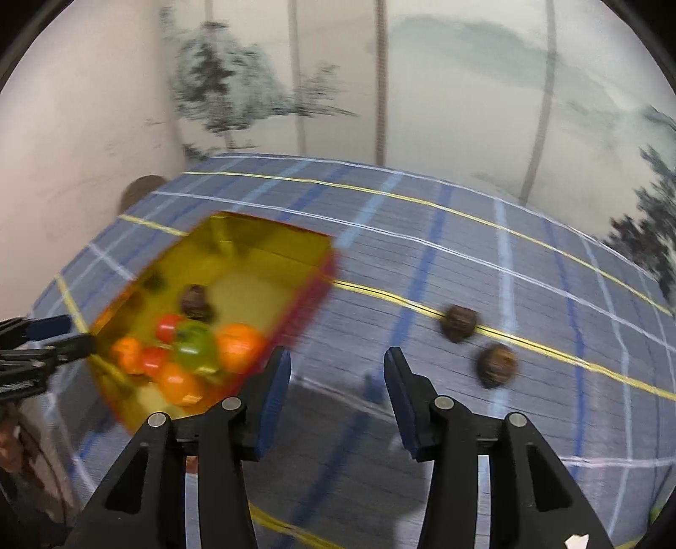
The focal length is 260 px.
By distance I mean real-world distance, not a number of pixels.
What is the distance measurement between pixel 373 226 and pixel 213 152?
148.5 cm

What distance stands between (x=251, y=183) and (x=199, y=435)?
0.490 metres

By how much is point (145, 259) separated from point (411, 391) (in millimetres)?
402

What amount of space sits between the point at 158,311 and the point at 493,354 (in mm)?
336

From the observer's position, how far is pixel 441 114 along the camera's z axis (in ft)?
1.950

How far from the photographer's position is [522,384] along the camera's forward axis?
0.176m

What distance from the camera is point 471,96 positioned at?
51.0 centimetres

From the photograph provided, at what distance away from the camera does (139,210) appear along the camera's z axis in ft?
1.470

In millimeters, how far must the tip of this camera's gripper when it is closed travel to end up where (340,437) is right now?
79

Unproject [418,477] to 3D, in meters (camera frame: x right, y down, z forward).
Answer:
(0.057, 0.132, 0.138)

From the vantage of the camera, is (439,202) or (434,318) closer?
(434,318)

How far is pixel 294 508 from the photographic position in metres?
0.125

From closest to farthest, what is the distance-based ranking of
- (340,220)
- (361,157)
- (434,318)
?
(434,318) → (340,220) → (361,157)

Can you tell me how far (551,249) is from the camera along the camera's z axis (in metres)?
0.306

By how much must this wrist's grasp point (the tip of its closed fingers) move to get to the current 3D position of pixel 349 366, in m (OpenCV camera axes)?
(0.010, 0.029, 0.075)

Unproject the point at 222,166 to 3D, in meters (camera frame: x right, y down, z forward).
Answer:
(-0.289, -0.306, 0.566)

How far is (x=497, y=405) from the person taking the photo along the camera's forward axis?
0.167 m

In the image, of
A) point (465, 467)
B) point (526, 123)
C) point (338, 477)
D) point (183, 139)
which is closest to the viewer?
point (465, 467)

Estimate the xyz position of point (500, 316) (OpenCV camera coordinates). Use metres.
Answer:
(0.171, 0.030, 0.228)

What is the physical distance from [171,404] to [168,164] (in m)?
1.850

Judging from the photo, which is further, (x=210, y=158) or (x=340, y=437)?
(x=210, y=158)

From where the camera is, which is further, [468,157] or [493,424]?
[468,157]

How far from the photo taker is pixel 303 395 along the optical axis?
18.8 cm

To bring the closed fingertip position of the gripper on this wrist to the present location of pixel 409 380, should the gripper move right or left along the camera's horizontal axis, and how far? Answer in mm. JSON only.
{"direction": "right", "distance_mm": 26}

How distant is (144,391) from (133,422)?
0.034m

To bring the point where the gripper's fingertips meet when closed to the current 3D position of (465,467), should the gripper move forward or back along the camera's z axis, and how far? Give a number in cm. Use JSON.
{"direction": "back", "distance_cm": 8.2}

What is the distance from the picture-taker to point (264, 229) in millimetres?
279
